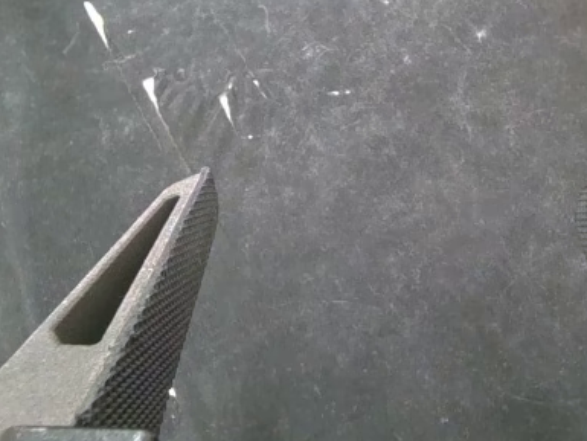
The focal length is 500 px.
Along the camera's viewing axis, the point at <137, 141> is 26.1 cm out.
Along the camera's viewing axis, the point at <427, 437> is 17.9 cm out.
Along the camera's viewing axis, the point at <128, 302> is 8.9 cm out.
Along the camera's viewing axis, the point at <502, 313> is 18.4 cm out.
Along the camera's viewing axis, the point at <551, 107> is 20.6 cm out.
Along the camera's viewing axis, the point at <522, 86> is 21.3 cm out.
